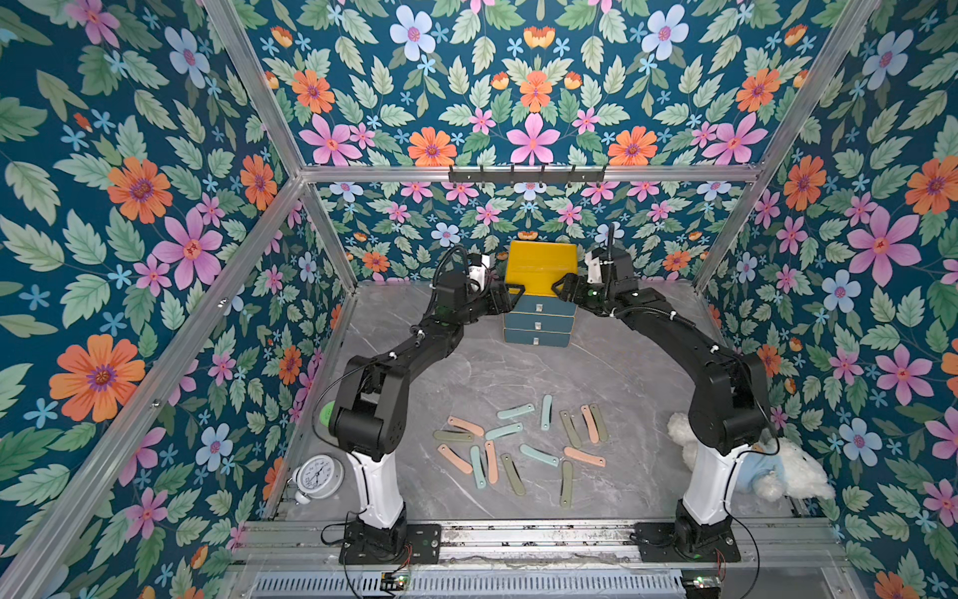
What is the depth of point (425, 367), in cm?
63.0
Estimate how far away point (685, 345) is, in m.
0.572
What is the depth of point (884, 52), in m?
0.664
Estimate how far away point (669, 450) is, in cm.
88.3
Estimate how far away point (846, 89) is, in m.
0.735
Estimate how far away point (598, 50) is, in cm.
74.9
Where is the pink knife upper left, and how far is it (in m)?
(460, 423), 0.913 m
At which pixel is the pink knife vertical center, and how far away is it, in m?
(489, 445), 0.880 m
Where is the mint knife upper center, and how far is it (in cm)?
(529, 408), 93.8 cm
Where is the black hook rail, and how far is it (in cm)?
(483, 177), 93.6 cm
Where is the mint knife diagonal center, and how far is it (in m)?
(525, 448), 0.878 m
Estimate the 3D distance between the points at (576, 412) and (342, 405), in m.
0.598
